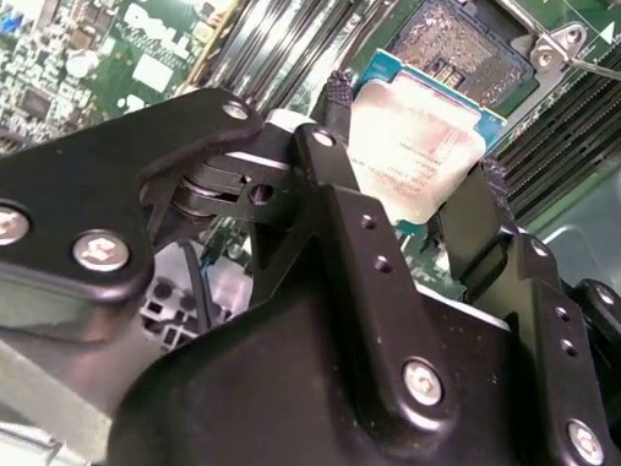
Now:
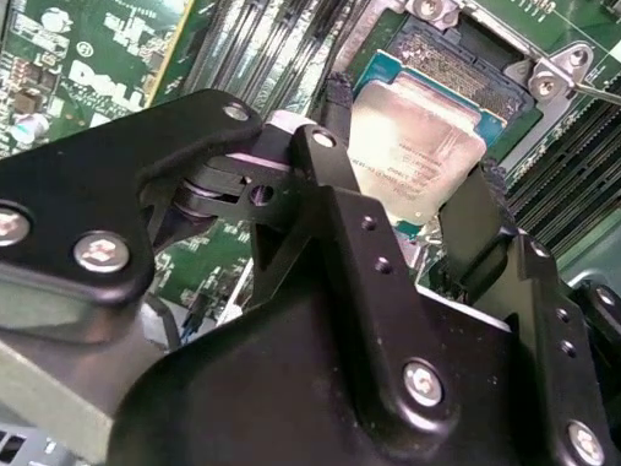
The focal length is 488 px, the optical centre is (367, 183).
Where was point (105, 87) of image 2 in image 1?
[156, 31]
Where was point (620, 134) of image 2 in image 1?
[602, 106]
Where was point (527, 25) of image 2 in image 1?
[533, 4]
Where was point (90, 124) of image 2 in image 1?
[135, 67]
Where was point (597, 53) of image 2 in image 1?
[589, 33]
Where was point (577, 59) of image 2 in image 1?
[572, 38]
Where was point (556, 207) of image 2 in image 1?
[543, 168]
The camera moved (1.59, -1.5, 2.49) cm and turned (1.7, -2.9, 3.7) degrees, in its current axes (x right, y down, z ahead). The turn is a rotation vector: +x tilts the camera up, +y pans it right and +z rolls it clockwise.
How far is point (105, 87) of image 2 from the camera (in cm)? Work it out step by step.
Same point in image 1: (156, 31)
Lens distortion: small
With the camera's turn undone = (156, 31) rotated by (-1.7, 2.9, -3.7) degrees = (178, 62)
Parallax in x = 178 - 105 = 73 px
Pixels from centre = 178 - 367 = -189 px
Depth = (focal length × move right - pixels from centre × move ahead) / parallax = (488 × 1.59 - (-189) × 2.49) / 73 = (775.92 - (-470.61)) / 73 = 1246.53 / 73 = 17.1 cm
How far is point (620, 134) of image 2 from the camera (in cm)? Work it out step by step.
Same point in image 1: (602, 106)
Lens distortion: small
With the camera's turn undone = (602, 106) rotated by (-1.7, 2.9, -3.7) degrees = (627, 103)
Parallax in y = 103 - 134 = -31 px
Pixels from centre = 103 - 183 = -80 px
Depth = (focal length × move down - pixels from centre × move ahead) / parallax = (488 × (-1.5) - (-80) × 2.49) / (-31) = (-732 - (-199.2)) / (-31) = -532.8 / (-31) = 17.2 cm
